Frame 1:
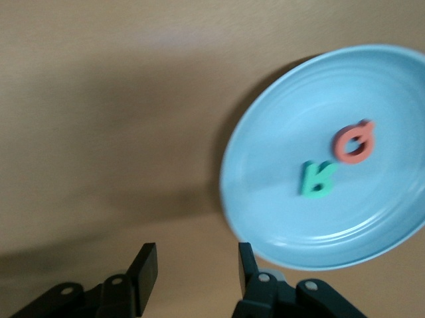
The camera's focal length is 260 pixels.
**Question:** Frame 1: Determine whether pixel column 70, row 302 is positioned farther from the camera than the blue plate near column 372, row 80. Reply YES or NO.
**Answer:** NO.

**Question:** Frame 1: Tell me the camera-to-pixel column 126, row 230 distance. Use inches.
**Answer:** The camera is 9.5 inches from pixel column 126, row 230.

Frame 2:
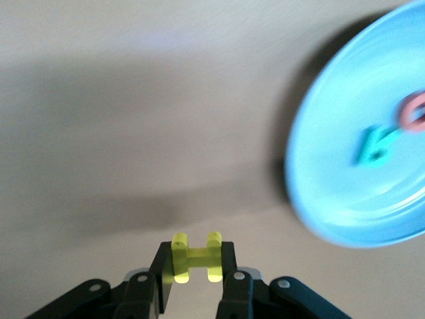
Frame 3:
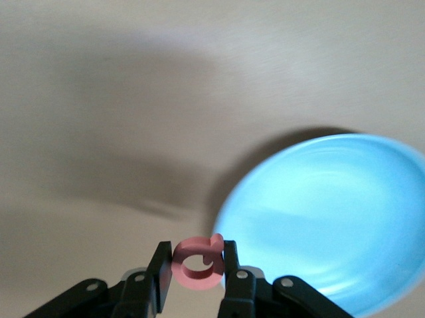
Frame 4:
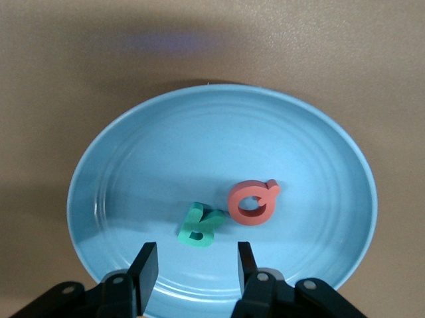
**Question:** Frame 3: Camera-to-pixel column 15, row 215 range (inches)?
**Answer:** Around 8.8 inches.

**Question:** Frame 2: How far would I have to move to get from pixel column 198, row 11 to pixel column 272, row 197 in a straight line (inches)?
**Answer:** Best guess: 6.1 inches.

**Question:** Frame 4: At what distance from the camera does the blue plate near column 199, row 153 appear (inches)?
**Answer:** Maybe 6.4 inches.

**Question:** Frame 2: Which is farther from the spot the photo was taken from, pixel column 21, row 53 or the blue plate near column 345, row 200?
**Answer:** I think the blue plate near column 345, row 200.

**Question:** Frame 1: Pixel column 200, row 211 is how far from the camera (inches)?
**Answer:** I'd say 9.4 inches.

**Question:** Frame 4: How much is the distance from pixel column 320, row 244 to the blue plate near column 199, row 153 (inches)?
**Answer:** The distance is about 4.5 inches.

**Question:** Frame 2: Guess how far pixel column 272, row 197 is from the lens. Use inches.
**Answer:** The depth is 8.8 inches.

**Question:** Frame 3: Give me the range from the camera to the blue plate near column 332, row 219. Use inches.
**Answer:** The depth is 9.1 inches.

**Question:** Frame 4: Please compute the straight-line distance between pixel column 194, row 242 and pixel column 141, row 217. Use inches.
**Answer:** Best guess: 1.7 inches.

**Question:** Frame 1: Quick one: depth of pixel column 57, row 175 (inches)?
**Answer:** 8.5 inches.

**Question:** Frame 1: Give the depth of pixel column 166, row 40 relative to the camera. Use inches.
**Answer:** About 7.1 inches.

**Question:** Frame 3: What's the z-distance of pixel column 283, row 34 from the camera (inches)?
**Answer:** Depth: 7.2 inches.

